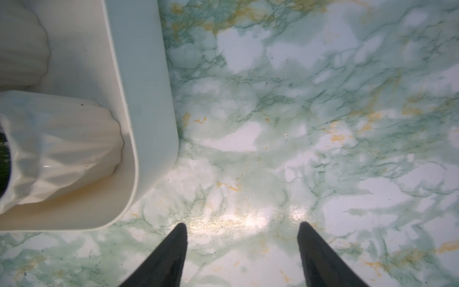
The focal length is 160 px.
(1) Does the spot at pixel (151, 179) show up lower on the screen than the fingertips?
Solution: no
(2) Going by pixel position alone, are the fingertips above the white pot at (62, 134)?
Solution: no
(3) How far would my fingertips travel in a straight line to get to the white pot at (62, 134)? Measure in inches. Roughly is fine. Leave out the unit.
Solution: 6
